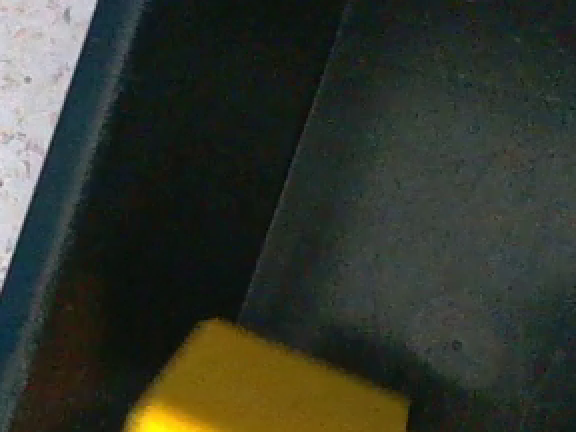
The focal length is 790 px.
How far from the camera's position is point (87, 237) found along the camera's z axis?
0.397ft

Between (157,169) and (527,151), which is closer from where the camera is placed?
(157,169)

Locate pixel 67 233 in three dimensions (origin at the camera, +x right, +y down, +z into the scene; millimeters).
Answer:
(-34, 3, 118)

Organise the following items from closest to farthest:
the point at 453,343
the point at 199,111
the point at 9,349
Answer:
the point at 9,349 < the point at 199,111 < the point at 453,343

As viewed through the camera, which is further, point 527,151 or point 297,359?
point 527,151

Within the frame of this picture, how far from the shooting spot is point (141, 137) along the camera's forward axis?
12.7cm

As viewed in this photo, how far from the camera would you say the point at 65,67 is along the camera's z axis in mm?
216

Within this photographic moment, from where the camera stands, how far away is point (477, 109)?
0.18 meters

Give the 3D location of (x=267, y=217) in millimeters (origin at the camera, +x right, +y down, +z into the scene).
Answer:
(-5, 0, 184)

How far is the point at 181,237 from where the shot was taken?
0.15m

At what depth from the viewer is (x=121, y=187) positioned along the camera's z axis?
12.6 centimetres

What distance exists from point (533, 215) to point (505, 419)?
0.139ft

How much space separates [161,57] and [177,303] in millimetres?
52

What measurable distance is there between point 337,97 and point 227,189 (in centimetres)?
4.2

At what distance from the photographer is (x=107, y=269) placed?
129mm

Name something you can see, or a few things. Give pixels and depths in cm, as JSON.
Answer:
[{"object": "black bin", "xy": [147, 183], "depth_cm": 13.2}]

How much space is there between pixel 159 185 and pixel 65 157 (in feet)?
0.07

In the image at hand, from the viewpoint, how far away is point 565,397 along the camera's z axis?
162 millimetres
